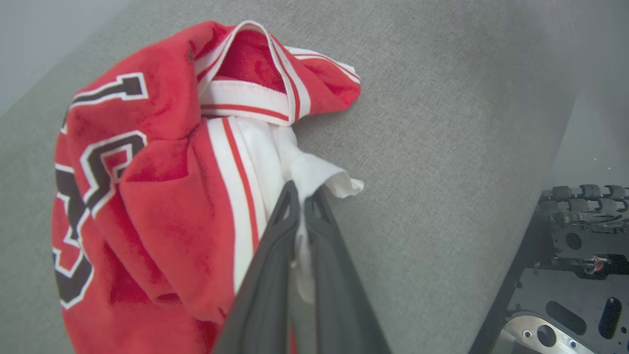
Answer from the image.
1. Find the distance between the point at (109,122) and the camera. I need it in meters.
0.113
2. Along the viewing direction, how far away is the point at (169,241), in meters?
0.106
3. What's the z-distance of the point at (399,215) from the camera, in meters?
0.172
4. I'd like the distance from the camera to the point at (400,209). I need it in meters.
0.173
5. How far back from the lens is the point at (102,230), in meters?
0.106
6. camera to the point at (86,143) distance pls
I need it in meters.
0.108
